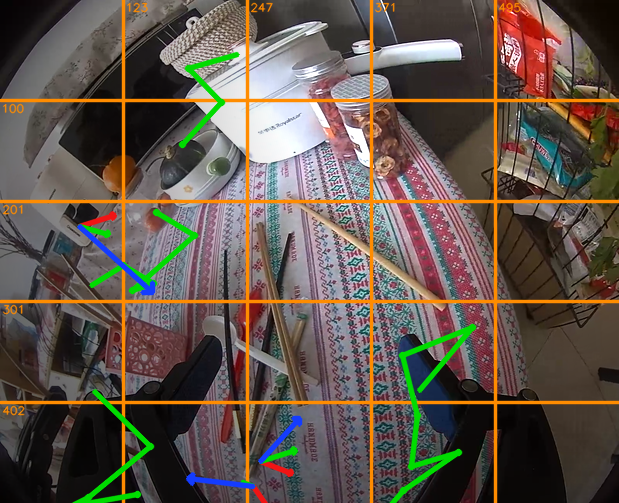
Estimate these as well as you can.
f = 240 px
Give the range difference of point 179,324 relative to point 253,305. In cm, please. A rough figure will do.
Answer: roughly 5 cm
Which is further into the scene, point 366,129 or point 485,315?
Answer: point 366,129
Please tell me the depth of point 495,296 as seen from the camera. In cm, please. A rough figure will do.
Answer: roughly 16 cm
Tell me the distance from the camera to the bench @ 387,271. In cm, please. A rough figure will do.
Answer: roughly 22 cm
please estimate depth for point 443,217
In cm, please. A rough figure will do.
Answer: roughly 21 cm
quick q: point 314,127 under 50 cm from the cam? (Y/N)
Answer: Y
